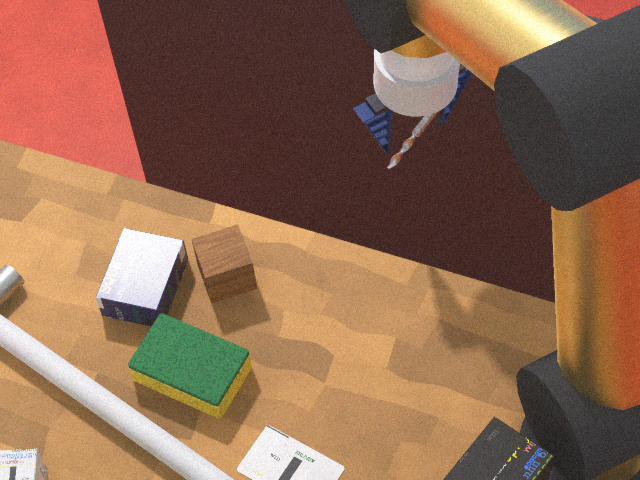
How far is the sponge at (190, 365) away from the box at (142, 277)? Reply in plain English.

Going straight from the sponge at (190, 365) to the box at (142, 277) covers 0.11 m.

Estimate, in the real 3D scene, the distance from pixel (521, 419) to the card at (286, 460). Reply in plain English.

The vector from pixel (521, 419) to the card at (286, 460) has a length of 0.22 m.

The sponge at (190, 365) and pixel (351, 141): which one is nearer to the camera? Reply in plain English.

Depth-wise, of the sponge at (190, 365) and pixel (351, 141), the nearer is the sponge at (190, 365).

How far away does the card at (286, 460) sit from the point where this was shot? Reply in plain English.

The picture puts the card at (286, 460) at a depth of 1.38 m.

Checking: how far is the box at (142, 277) from my camera right now? Reply in plain English.

The range from the camera to the box at (142, 277) is 1.46 m.

Along the viewing direction, how far away is pixel (446, 170)? Reply in plain English.

Pixel (446, 170) has a depth from the camera of 1.79 m.

Judge whether pixel (491, 69) lies more than 2 m away from the camera.

Nope.

